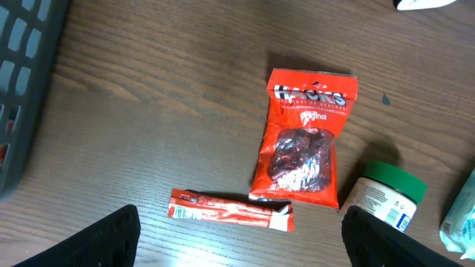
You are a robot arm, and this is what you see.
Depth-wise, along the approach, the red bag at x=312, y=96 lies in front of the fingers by 7.8 in.
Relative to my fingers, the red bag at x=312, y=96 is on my right.
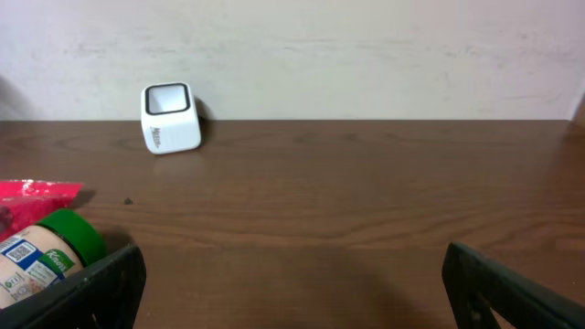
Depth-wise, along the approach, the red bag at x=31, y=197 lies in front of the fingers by 8.6 in.
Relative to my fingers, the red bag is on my left.
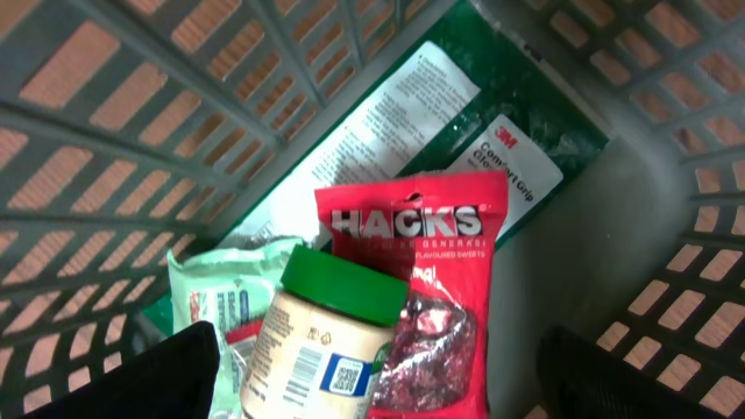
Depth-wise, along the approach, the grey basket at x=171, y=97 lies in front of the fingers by 2.7 in.
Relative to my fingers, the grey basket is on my left.
